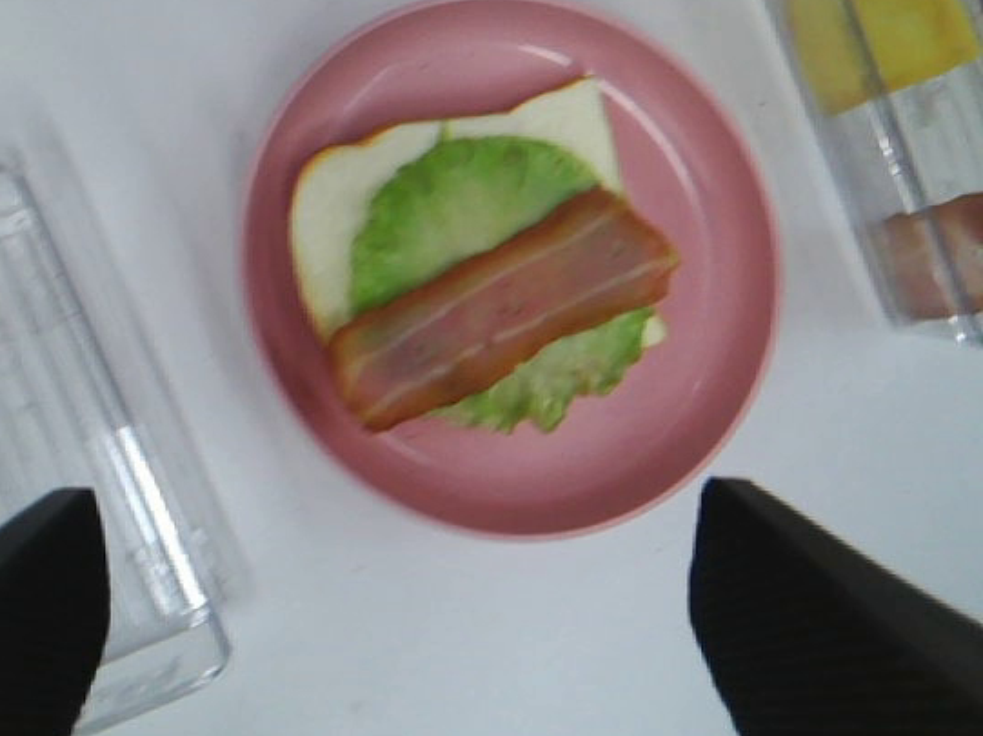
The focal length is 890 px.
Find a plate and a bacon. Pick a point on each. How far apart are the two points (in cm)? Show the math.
Plate: pixel (476, 51), depth ≈ 35.3 cm
Bacon: pixel (593, 260), depth ≈ 33.4 cm
Difference in the image plane ≈ 9.3 cm
Depth difference = 35.3 - 33.4 = 1.9 cm
Total distance = sqrt(difference in the image plane^2 + depth difference^2) = sqrt(9.3^2 + 1.9^2) = 9.5 cm
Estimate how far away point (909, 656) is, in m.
0.08
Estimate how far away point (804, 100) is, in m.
0.39
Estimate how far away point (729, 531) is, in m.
0.11
